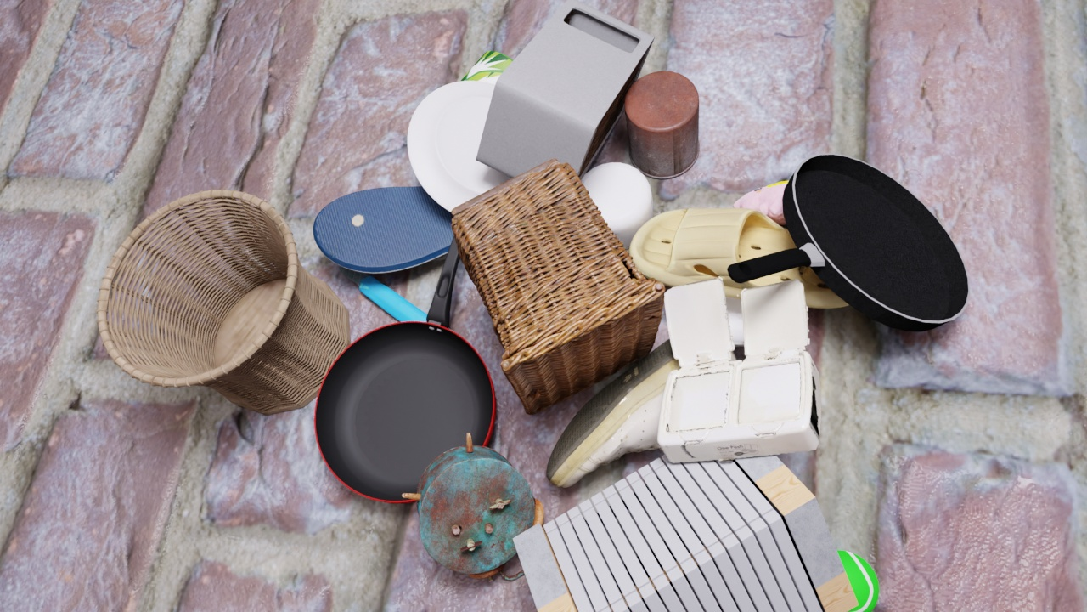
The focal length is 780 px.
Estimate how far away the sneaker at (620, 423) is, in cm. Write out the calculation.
Edge pixels: (545, 471), (677, 368)
True span across the line of sight ≈ 18.0 cm
Span in pixels = √((677 − 545)² + (471 − 368)²) = 167 px
Distance = focal length × true span / span in pixels = 780 × 18.0 / 167 = 84.1 cm
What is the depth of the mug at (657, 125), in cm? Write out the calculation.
Edge pixels: (661, 71), (661, 179)
True span across the line of sight ≈ 13.4 cm
Span in pixels = 179 − 71 = 108 px
Distance = focal length × true span / span in pixels = 780 × 13.4 / 108 = 96.8 cm
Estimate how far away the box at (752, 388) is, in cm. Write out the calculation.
Edge pixels: (719, 279), (719, 461)
True span across the line of sight ≈ 17.1 cm
Span in pixels = 461 − 279 = 182 px
Distance = focal length × true span / span in pixels = 780 × 17.1 / 182 = 73.3 cm
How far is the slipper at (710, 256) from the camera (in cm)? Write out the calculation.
Edge pixels: (639, 271), (843, 300)
True span across the line of sight ≈ 22.7 cm
Span in pixels = √((843 − 639)² + (300 − 271)²) = 206 px
Distance = focal length × true span / span in pixels = 780 × 22.7 / 206 = 86.0 cm
